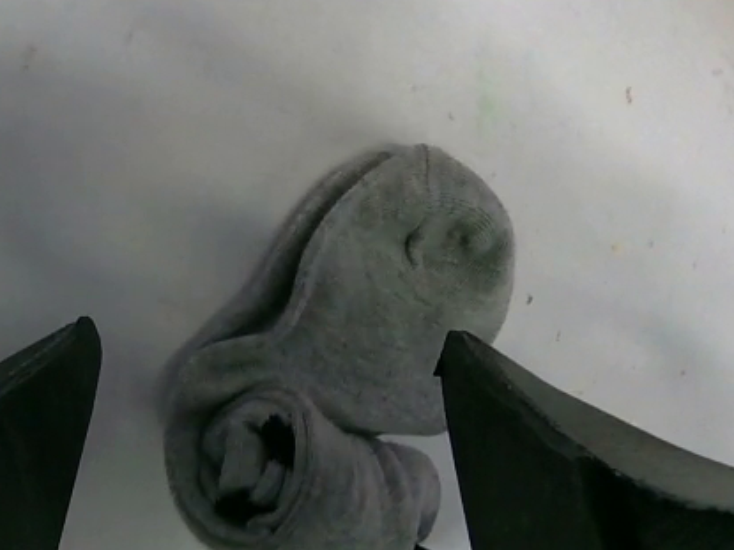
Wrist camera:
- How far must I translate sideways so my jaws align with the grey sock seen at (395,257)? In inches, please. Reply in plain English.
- Roughly 1.3 in right.
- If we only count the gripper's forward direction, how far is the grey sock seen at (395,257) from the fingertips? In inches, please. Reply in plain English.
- Estimated 1.6 in.
